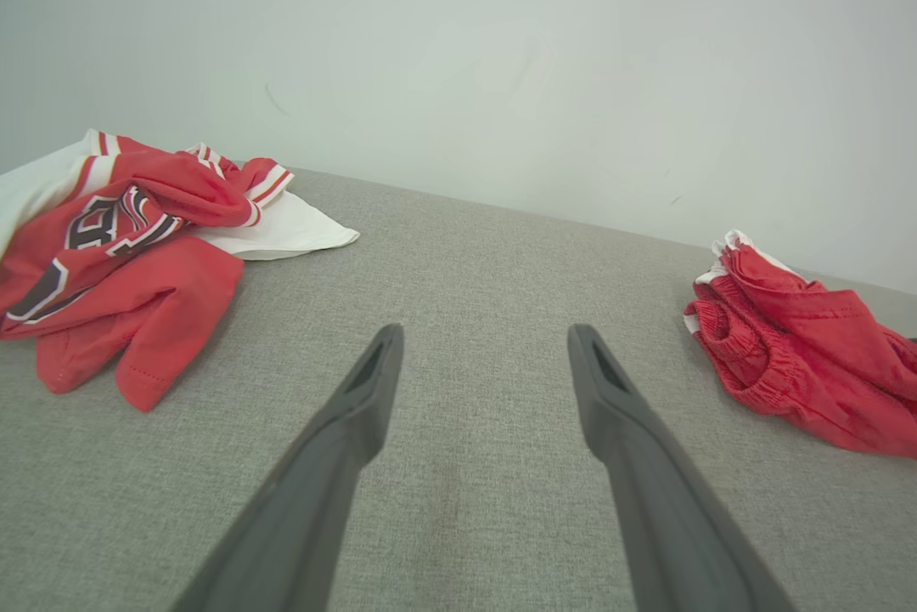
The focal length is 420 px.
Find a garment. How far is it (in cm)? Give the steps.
Position in the image: (815, 366)
Opposite edges: (800, 428), (864, 306)
Span in pixels = √((864 − 800)² + (428 − 306)²) = 138 px
Physical span ≈ 8.0 cm
Distance = focal length × physical span / span in pixels = 420 × 8.0 / 138 = 24.3 cm
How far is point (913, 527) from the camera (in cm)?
22.2
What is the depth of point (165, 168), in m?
0.233
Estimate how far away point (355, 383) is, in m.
0.086
